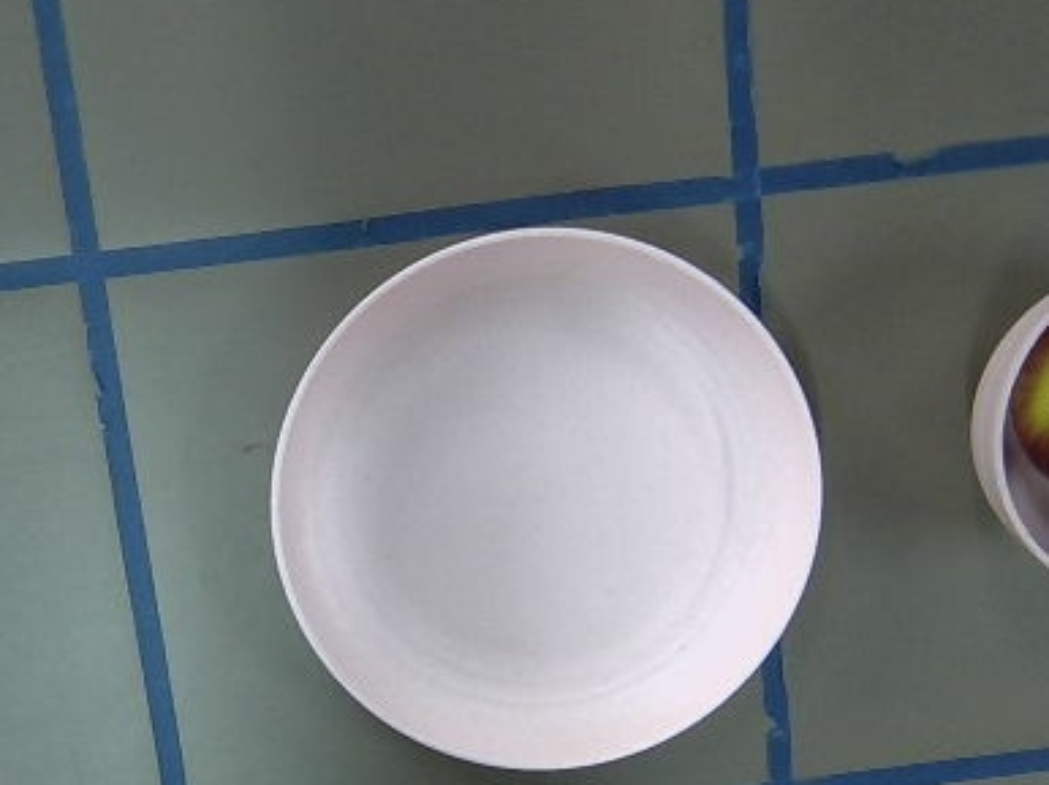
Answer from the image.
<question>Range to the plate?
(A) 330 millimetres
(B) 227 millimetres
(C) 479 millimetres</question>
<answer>C</answer>
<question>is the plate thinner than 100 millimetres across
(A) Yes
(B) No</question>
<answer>B</answer>
